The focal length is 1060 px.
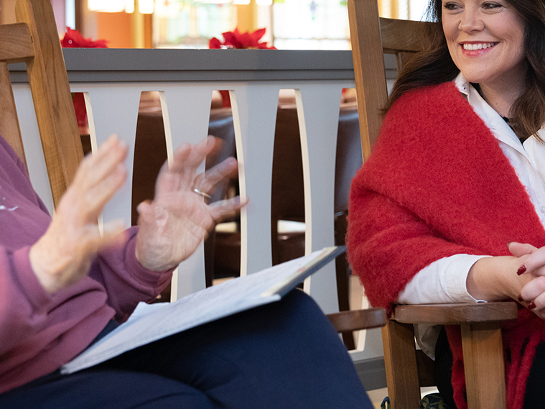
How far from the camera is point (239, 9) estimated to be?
494 inches

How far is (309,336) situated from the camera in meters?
1.22

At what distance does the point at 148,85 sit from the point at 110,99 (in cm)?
7

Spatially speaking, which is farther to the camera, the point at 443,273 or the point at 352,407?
the point at 443,273

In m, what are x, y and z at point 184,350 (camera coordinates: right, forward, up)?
(-0.10, 1.27, -0.17)

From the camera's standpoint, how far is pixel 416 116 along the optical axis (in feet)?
5.66

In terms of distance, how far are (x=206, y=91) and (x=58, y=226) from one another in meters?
0.95

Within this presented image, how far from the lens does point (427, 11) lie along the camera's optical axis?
1.87 m

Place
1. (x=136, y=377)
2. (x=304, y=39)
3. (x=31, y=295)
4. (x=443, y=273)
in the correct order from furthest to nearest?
(x=304, y=39)
(x=443, y=273)
(x=136, y=377)
(x=31, y=295)

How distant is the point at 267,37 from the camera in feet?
38.0

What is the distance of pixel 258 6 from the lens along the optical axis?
1207 centimetres

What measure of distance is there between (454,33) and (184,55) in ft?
1.57

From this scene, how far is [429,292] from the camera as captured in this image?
1.55 meters

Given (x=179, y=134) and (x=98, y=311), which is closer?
(x=98, y=311)

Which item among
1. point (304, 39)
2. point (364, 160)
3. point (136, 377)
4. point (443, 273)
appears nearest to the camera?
point (136, 377)

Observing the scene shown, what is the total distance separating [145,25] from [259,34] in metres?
10.2

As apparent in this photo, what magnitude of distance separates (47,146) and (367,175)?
51cm

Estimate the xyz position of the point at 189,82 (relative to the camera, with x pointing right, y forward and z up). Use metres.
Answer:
(-0.15, 1.91, 0.22)

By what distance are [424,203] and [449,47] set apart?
0.98 ft

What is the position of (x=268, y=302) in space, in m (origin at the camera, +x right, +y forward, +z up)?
(0.00, 1.20, -0.11)

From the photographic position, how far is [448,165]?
5.42 feet

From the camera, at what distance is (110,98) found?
1847 mm

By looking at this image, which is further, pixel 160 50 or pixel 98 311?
pixel 160 50
